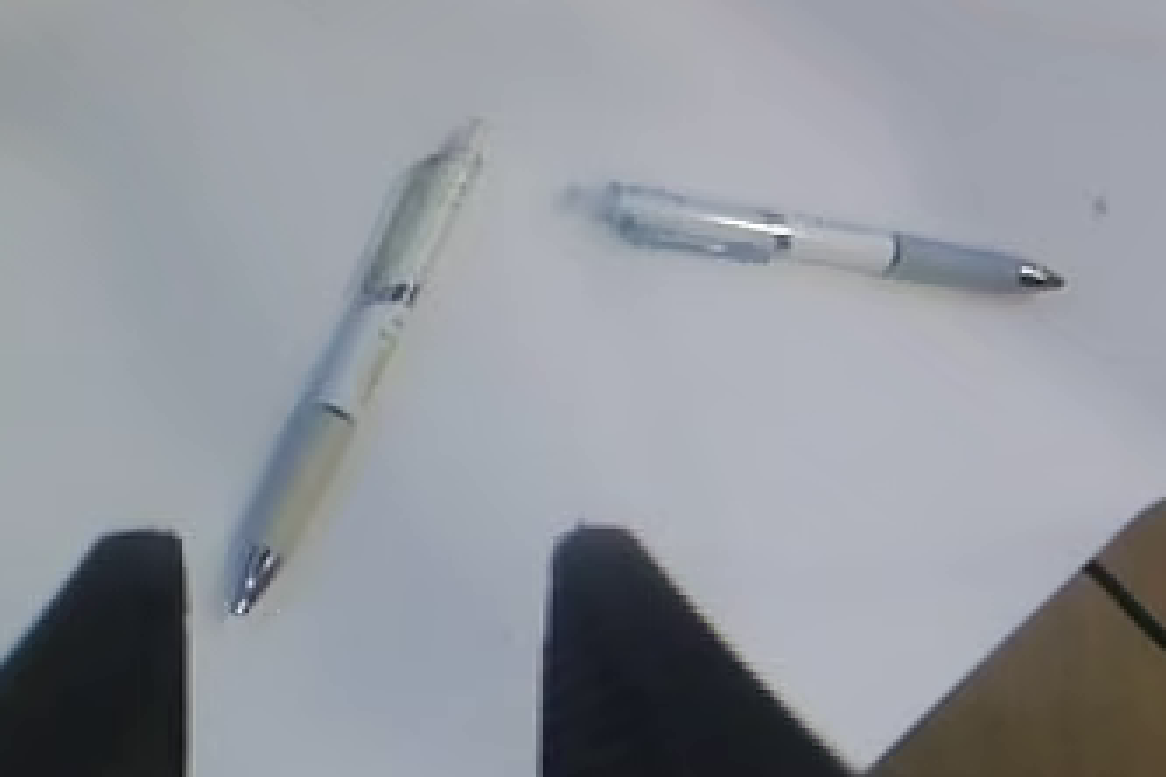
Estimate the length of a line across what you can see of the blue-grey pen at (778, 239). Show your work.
Actual span: about 13.9 cm
Opposite edges: (601, 208), (1060, 288)
Span in the image = sqrt((1060 - 601)^2 + (288 - 208)^2) = 466 px
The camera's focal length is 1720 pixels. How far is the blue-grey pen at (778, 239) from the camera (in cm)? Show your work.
Distance from the camera = focal length * actual span / span in the image = 1720 * 13.9 / 466 = 51.3 cm
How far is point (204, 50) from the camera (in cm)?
47.0
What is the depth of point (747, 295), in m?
0.481
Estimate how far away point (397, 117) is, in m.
0.476
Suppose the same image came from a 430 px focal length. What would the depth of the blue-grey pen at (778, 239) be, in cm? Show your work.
Distance from the camera = focal length * actual span / span in the image = 430 * 13.9 / 466 = 12.8 cm
